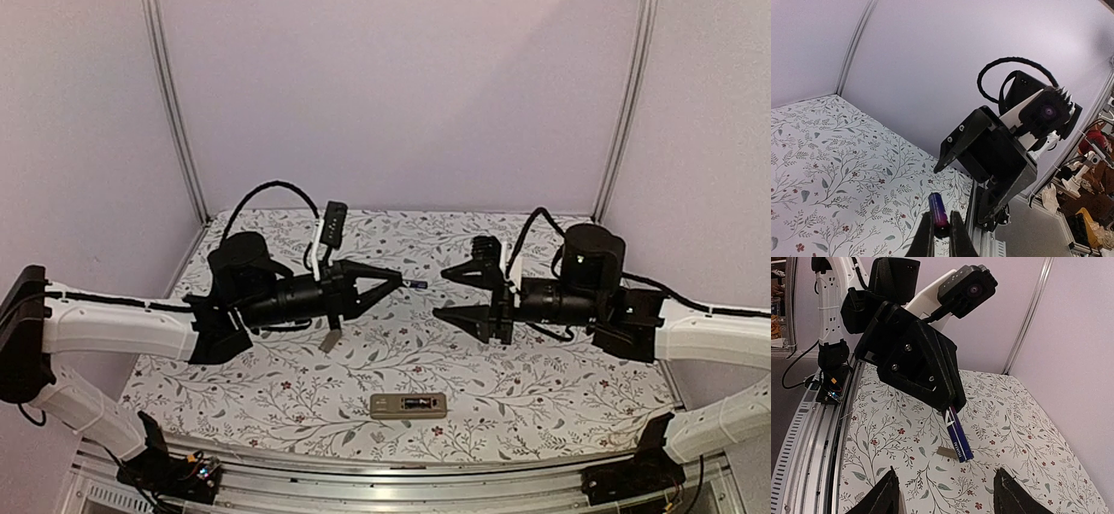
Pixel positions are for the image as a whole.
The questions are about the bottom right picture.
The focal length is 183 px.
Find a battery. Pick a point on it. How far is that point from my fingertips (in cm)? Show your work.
Where the fingertips would meet: at (945, 477), depth ~ 9.3 cm
Battery: at (958, 437), depth ~ 11.4 cm
Ahead = object depth - fingertip depth = 11.4 - 9.3 = 2.1 cm
Right of the fingertips ~ 0.9 cm
Down from the fingertips ~ -1.8 cm
Total distance = sqrt(ahead**2 + right**2 + down**2) = sqrt(2.1**2 + 0.9**2 + (-1.8)**2) = 2.9 cm
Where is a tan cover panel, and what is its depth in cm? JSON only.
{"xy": [945, 452], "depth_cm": 41.5}
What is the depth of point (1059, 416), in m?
0.606
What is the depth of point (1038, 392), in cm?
72.6
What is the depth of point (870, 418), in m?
0.445
